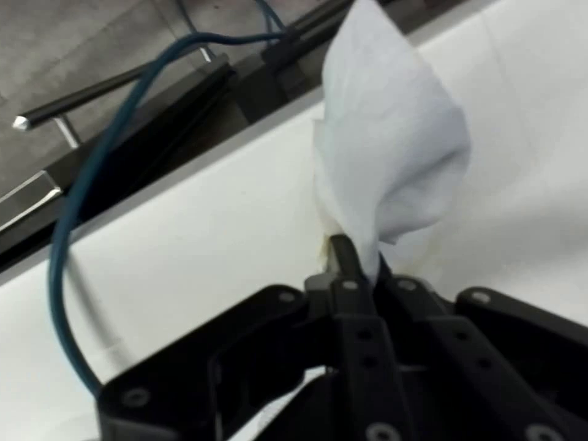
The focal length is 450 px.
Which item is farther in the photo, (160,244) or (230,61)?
(230,61)

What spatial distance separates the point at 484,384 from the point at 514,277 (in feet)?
0.643

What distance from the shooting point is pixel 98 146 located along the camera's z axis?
10.97 inches

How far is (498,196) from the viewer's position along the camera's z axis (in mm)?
237

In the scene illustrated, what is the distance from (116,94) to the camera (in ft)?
3.548

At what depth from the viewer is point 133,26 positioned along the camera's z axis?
101.8 cm

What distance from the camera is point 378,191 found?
0.500 feet

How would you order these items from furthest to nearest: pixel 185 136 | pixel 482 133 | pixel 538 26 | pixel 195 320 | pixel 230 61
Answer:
1. pixel 230 61
2. pixel 185 136
3. pixel 195 320
4. pixel 482 133
5. pixel 538 26

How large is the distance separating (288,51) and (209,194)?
5.38 inches

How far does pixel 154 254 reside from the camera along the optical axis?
25.7 centimetres

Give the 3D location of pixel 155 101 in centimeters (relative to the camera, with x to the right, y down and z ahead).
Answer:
(-17.0, -14.7, 54.4)

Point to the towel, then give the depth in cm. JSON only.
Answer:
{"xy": [392, 132], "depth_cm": 14.8}

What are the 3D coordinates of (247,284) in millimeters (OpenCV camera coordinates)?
(-28, 38, 265)

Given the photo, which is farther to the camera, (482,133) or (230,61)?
(230,61)

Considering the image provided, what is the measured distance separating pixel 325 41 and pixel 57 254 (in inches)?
8.81

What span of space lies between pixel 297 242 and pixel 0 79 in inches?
45.97

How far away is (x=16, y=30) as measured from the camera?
40.62 inches

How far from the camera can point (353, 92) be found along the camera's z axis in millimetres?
145
